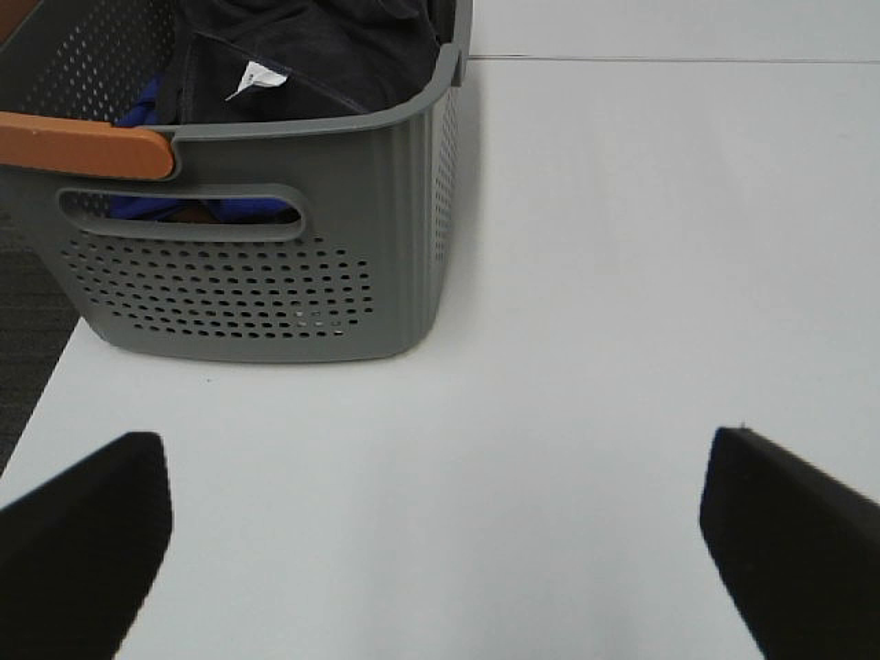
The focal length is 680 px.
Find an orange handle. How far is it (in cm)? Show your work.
Location: (81, 146)
Edges: (83, 174), (89, 121)
Size in the image = sqrt((89 - 83)^2 + (174 - 121)^2) = 53 px
Actual size ≈ 2.5 cm
Depth = focal length * actual size / size in the image = 680 * 2.5 / 53 = 32.1 cm
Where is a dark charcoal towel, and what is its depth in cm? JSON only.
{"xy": [310, 48], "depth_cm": 52.0}
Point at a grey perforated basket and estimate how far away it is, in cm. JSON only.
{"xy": [277, 288], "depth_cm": 38.3}
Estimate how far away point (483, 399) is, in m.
0.430
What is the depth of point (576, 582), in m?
0.355
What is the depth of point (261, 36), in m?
0.533
